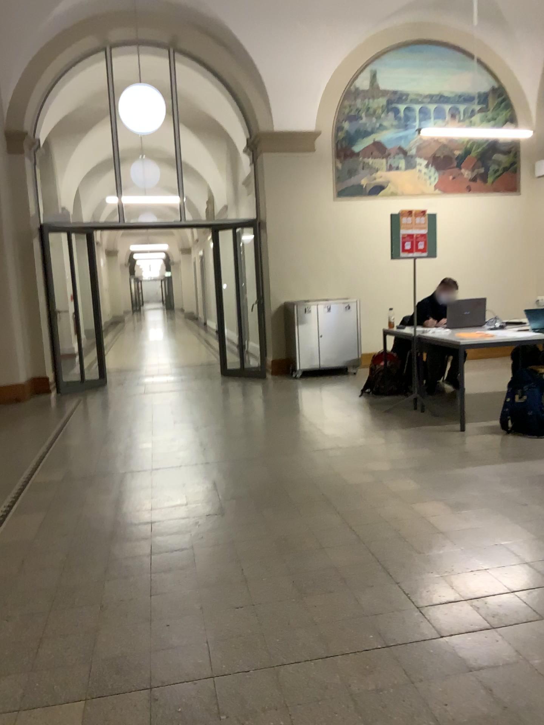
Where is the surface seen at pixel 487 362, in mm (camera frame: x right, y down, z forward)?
(1713, 63, 4781)

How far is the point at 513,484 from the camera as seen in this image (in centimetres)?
352

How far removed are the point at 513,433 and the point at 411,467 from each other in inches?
42.9

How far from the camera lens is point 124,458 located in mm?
4449

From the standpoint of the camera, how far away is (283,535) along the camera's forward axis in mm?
2994

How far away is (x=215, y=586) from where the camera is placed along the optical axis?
8.28 ft

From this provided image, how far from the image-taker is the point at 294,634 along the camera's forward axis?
2148 mm

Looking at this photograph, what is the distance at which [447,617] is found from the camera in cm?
219

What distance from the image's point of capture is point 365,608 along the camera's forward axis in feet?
7.49

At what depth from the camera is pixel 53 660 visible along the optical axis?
82.1 inches

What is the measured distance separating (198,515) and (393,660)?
156 centimetres

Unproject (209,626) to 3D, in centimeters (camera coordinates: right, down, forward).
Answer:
(-23, 100, 223)

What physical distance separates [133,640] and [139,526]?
41.1 inches

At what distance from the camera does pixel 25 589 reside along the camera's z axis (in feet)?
8.50

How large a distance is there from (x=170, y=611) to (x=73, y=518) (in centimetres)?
124

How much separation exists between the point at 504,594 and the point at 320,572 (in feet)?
2.42

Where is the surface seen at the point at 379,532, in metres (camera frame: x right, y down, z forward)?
(0.53, 0.87, 2.96)
